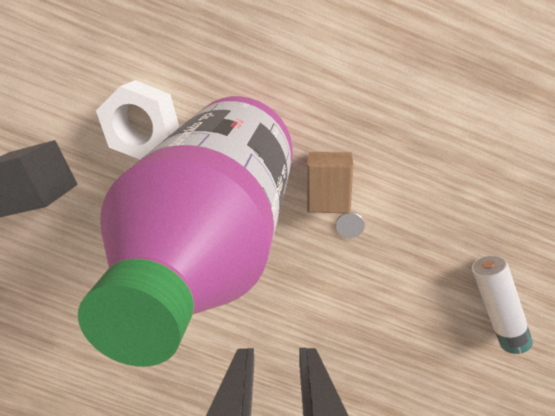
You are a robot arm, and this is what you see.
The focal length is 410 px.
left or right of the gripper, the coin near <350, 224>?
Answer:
The coin near <350, 224>? right.
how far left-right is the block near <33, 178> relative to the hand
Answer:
Roughly 5.7 inches to the left for the block near <33, 178>.
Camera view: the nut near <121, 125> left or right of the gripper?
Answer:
My answer: left.
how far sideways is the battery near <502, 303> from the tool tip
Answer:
About 5.7 inches to the right, I think.
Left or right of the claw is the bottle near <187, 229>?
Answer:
Left, I think.
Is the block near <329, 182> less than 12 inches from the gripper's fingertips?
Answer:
yes
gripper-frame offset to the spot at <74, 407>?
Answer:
The move is 7.7 inches to the left, 9.6 inches down and 7.6 inches forward.
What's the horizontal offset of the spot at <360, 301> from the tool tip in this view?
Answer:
About 2.4 inches to the right.
